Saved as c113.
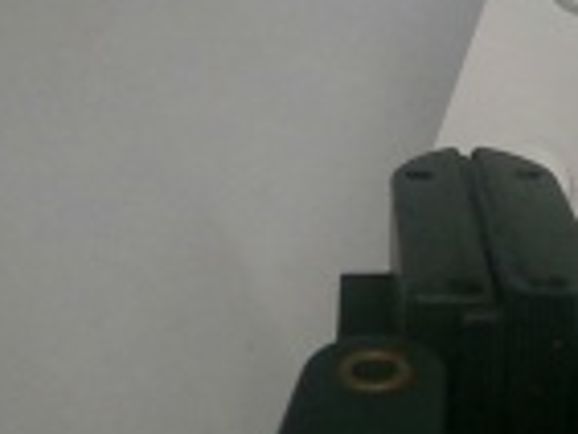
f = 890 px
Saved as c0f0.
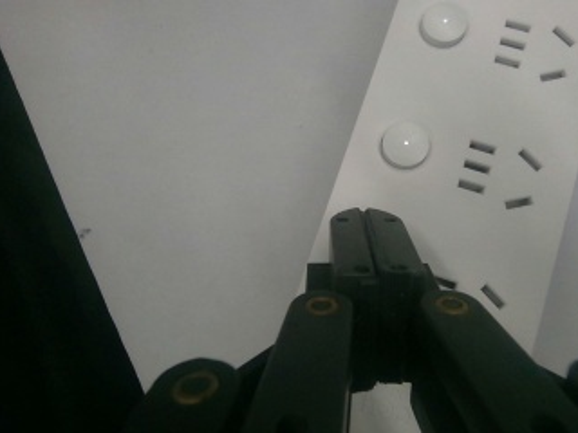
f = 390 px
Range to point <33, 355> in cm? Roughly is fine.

17 cm.

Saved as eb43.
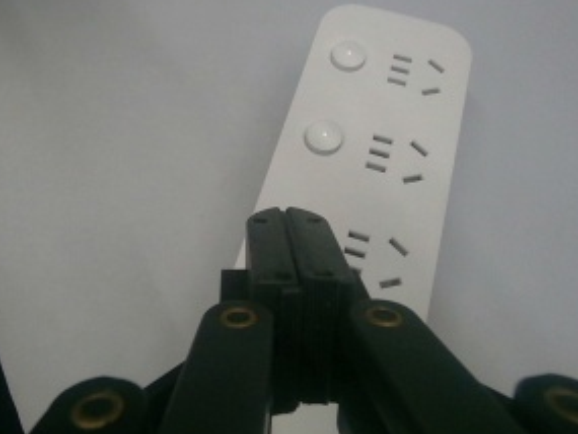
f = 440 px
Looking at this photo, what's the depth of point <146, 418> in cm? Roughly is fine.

5 cm.

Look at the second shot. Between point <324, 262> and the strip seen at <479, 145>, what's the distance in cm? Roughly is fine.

6 cm.

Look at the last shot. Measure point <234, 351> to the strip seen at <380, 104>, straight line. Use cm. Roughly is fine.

15 cm.

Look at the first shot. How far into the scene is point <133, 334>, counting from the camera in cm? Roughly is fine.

18 cm.

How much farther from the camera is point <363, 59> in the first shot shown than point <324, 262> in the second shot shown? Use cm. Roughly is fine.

10 cm.

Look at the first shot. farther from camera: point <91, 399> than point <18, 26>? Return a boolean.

False

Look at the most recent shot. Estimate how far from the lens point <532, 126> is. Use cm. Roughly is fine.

23 cm.

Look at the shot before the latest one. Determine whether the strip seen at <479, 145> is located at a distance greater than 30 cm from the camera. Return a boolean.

False

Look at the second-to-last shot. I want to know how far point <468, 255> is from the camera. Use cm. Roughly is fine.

11 cm.

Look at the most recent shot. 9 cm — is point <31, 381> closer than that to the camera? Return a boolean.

False

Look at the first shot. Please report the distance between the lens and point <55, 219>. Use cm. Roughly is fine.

19 cm.

